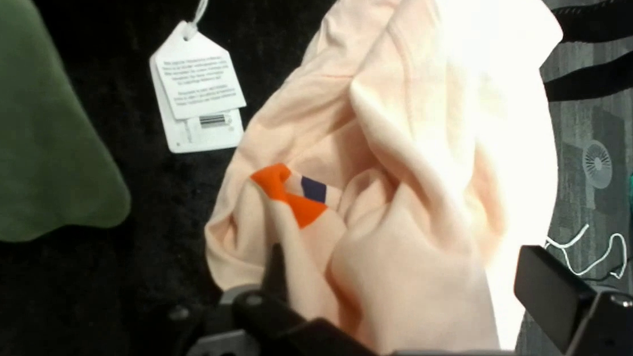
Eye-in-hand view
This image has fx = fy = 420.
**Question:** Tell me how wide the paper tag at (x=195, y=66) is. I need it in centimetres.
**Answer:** 3.2 cm.

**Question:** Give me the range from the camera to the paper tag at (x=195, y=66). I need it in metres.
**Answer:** 0.179 m.

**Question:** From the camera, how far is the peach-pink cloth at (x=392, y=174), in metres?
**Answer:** 0.160 m.

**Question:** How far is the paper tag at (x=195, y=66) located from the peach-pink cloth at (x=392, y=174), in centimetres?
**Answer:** 9.6 cm.

